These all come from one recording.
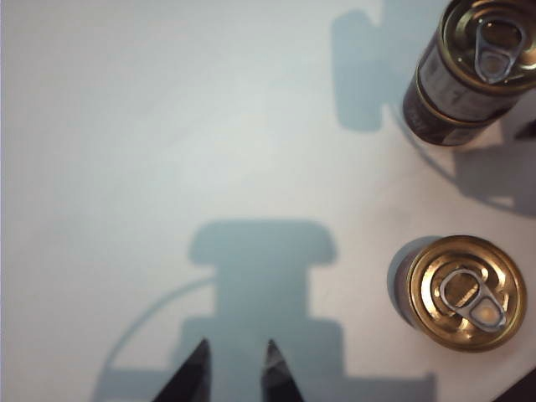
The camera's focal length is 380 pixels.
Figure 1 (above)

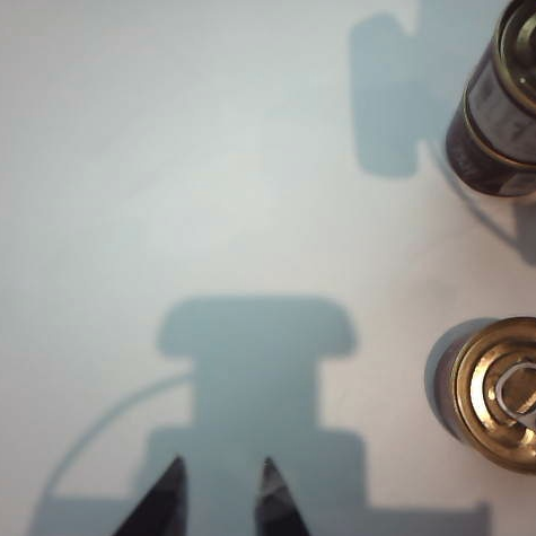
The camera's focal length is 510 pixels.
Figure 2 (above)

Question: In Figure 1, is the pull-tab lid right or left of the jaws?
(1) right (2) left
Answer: (1) right

